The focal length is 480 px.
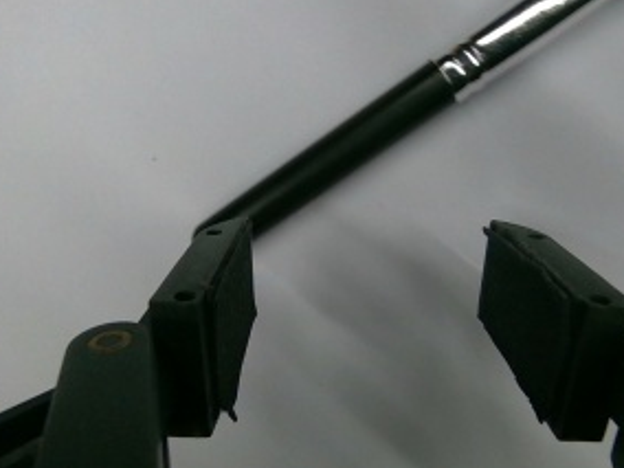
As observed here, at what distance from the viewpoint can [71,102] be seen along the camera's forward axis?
0.450 feet

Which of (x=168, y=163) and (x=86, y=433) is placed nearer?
(x=86, y=433)

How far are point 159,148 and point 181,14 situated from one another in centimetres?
3.7

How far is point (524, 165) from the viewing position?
0.120 metres

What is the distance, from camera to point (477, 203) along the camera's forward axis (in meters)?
0.122

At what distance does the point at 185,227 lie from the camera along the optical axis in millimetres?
134

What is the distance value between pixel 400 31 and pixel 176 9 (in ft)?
0.201

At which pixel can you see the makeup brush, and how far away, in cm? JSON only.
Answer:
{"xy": [390, 128], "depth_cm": 11.3}

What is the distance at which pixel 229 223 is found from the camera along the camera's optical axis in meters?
0.118

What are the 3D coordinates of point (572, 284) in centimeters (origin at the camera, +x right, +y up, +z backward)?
(4.1, -0.8, -7.3)

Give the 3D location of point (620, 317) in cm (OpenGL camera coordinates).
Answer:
(4.5, -1.2, -6.8)

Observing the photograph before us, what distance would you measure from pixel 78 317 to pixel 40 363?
0.74 inches

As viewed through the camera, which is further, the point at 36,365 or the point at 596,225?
the point at 36,365

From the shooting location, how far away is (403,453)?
0.421 feet

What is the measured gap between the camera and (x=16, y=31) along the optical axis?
13.8 cm

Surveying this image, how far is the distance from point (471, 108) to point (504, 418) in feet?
0.268

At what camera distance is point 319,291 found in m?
0.129

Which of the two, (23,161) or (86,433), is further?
(23,161)
